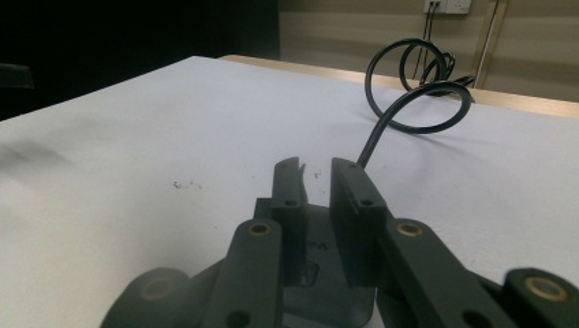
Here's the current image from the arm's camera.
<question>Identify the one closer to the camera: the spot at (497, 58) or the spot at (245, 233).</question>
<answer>the spot at (245, 233)</answer>
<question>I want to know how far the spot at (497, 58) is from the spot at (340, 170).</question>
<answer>1442 millimetres</answer>
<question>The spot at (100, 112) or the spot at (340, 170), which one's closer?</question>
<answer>the spot at (340, 170)</answer>
